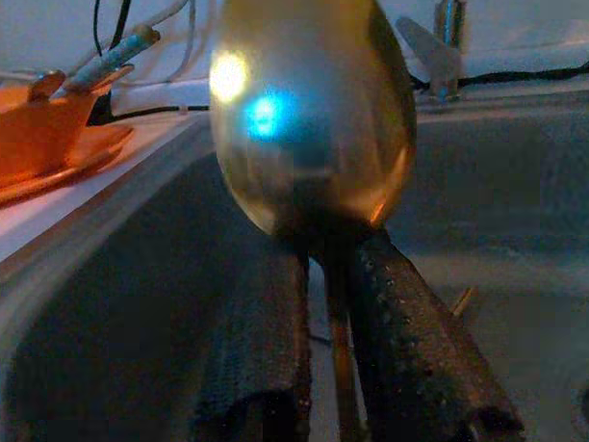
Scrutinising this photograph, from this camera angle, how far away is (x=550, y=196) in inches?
14.34

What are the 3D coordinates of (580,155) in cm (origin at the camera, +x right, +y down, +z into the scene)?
(25.5, -5.8, 34.2)

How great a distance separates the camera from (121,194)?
0.932 ft

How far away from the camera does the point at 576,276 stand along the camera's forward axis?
0.376 metres

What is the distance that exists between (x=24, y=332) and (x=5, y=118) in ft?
0.570

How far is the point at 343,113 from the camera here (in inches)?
3.12

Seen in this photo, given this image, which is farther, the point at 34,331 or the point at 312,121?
the point at 34,331

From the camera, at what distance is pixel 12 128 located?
0.270 m

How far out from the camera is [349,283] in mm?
81

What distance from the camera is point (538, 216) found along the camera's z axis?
37.5 centimetres

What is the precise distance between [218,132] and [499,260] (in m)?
0.388

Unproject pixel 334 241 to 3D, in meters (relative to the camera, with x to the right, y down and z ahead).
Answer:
(0.009, 0.004, 0.086)

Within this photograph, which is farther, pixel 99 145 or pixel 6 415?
pixel 99 145

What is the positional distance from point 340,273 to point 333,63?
0.147 feet

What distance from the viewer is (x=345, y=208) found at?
8.3cm

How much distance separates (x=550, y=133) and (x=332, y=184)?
0.348 m

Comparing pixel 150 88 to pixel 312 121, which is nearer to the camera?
pixel 312 121

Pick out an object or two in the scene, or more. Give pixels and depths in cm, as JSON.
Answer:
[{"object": "faucet", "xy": [448, 28], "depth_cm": 37.0}, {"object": "orange dish", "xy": [43, 133], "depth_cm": 29.3}, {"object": "metal spoon", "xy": [313, 104], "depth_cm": 8.0}]
